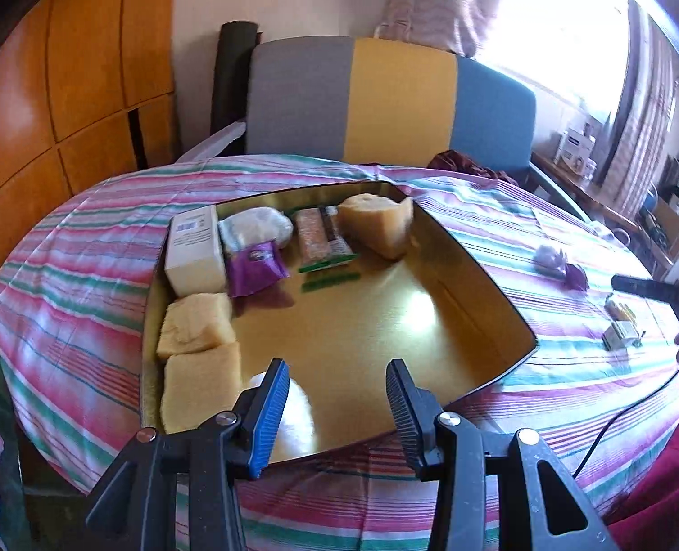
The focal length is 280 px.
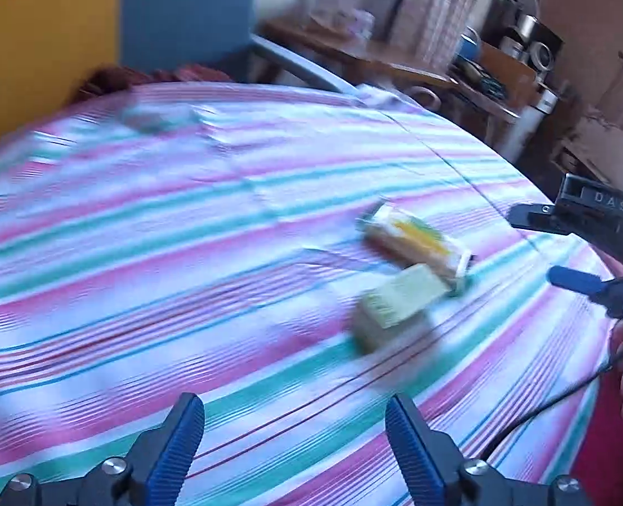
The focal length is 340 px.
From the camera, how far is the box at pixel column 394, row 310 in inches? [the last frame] Around 8.2 inches
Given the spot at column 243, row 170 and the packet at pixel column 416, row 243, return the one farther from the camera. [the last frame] The spot at column 243, row 170
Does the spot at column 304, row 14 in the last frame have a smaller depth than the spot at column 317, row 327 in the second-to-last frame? Nope
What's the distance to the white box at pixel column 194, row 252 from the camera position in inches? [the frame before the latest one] Around 8.8 inches
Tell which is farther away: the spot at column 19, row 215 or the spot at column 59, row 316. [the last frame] The spot at column 19, row 215
